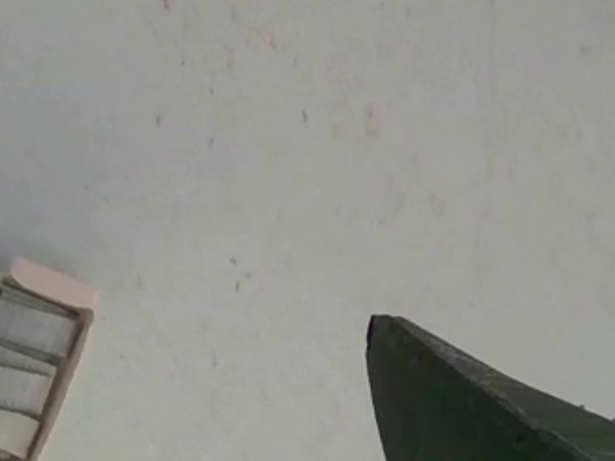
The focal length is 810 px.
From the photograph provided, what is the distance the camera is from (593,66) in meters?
0.343

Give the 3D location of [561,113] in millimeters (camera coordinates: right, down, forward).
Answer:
(94, -45, 334)

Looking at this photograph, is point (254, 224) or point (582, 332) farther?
point (582, 332)

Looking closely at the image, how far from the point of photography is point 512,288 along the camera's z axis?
1.037 ft

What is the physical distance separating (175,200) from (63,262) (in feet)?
0.142

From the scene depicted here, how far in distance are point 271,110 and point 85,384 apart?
0.114 metres

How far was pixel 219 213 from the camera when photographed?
0.897 feet

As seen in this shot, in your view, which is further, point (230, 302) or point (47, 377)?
point (230, 302)

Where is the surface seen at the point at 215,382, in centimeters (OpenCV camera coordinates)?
(-3.1, 5.0, 26.6)

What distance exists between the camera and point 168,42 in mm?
273

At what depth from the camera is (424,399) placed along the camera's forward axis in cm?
12.6

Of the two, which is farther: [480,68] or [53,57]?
[480,68]

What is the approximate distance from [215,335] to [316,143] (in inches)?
3.03

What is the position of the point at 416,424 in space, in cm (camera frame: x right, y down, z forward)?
(1.6, 3.0, 12.9)

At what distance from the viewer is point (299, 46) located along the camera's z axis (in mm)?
293

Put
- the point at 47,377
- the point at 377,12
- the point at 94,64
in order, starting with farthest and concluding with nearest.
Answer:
1. the point at 377,12
2. the point at 94,64
3. the point at 47,377

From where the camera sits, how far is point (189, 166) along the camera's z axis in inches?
10.67

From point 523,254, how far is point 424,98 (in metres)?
0.069

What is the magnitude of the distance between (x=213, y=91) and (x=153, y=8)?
3.5 centimetres

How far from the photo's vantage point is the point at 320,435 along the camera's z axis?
0.915 ft

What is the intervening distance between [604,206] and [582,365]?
6.2 centimetres

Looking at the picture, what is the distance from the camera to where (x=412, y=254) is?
30.1cm

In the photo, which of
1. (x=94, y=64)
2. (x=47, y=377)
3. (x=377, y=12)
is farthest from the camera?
(x=377, y=12)
